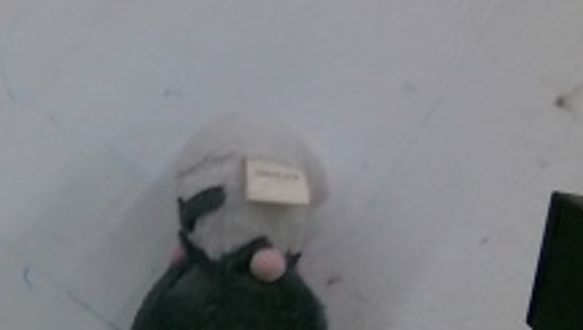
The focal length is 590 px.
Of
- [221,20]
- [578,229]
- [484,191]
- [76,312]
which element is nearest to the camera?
[578,229]

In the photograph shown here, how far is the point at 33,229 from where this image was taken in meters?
0.220

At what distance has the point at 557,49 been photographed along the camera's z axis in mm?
258

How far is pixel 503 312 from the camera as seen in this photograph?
22.0cm

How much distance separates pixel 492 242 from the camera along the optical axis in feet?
0.751

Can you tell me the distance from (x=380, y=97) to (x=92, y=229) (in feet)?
0.418

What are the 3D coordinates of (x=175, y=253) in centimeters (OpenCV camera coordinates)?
(-4.5, 3.4, 22.0)

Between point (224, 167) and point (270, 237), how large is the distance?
25 mm

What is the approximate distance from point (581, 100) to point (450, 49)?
0.053 meters

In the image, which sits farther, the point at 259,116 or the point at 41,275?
the point at 259,116

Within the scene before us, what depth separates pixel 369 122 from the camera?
243mm

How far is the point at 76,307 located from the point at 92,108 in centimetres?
8.3

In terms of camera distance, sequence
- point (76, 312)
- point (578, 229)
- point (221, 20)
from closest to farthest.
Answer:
1. point (578, 229)
2. point (76, 312)
3. point (221, 20)

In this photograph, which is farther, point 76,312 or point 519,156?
point 519,156

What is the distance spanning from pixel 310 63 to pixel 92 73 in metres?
0.093

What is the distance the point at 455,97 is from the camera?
0.815ft

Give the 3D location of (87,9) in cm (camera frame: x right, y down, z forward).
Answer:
(-9.3, -7.1, 25.5)

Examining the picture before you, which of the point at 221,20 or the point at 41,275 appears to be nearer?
the point at 41,275

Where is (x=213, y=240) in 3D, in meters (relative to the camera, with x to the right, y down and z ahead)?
(-0.023, 0.022, 0.171)

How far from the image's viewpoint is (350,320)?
21.6 centimetres

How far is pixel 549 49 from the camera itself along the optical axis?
0.258 metres

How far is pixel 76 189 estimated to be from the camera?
0.227m
